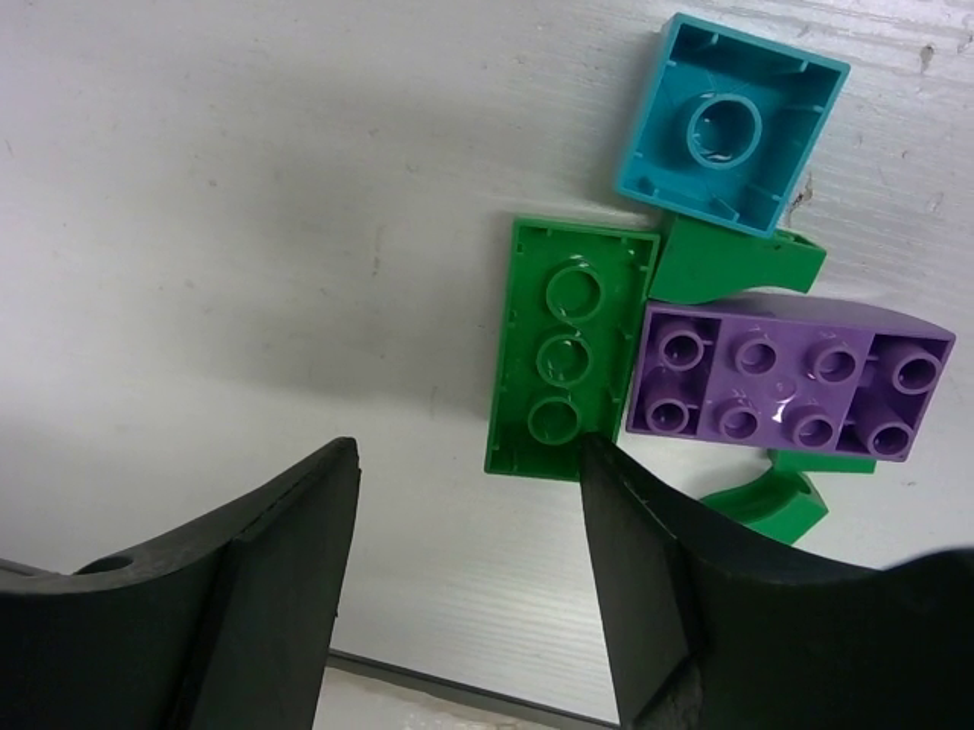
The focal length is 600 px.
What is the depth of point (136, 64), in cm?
13.7
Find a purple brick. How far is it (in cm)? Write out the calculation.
Pixel: (784, 377)
Edge pixels: (639, 351), (932, 397)
Apparent span = √((932 - 639)² + (397 - 351)²) = 297 px
True span ≈ 6.2 cm
Depth = focal length × true span / apparent span = 600 × 6.2 / 297 = 12.5 cm
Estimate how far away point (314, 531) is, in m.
0.110
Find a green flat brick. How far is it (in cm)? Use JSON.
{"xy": [568, 347], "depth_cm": 13.8}
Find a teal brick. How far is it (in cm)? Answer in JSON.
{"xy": [734, 125], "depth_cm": 11.1}
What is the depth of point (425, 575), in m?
0.193
